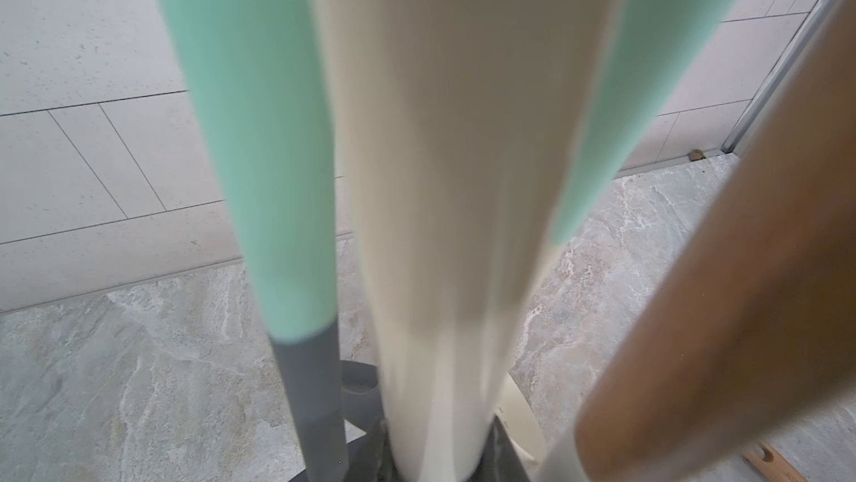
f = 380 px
lens-to-brown handle located at (774, 467) distance:
30.4 centimetres.
the brown handle located at (774, 467) vertical misalignment, end effector frame:
21.9 centimetres down.
the brown handle located at (774, 467) side-to-side offset from the jaws:
27.2 centimetres right.
